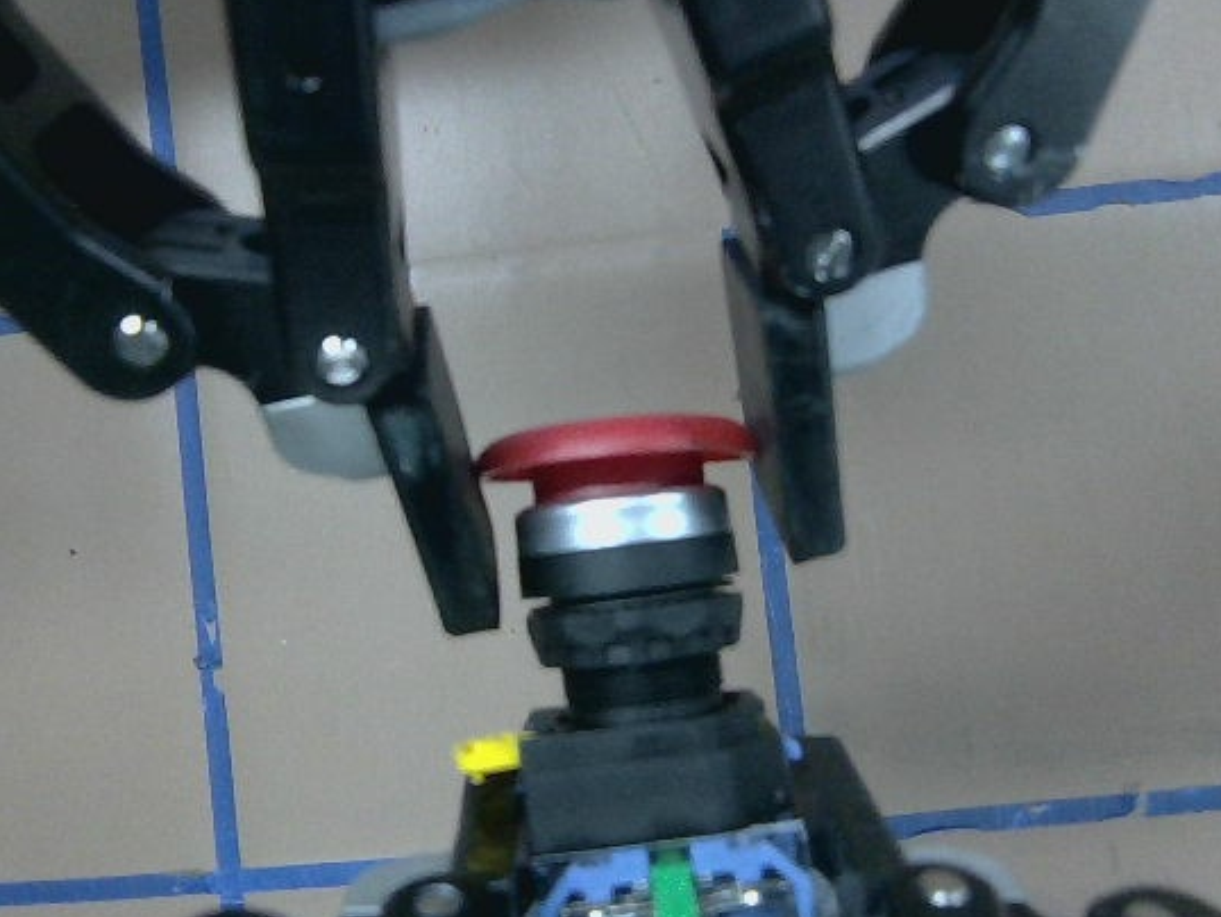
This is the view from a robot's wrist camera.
the red cap at (593, 457) depth (from camera) - 5 in
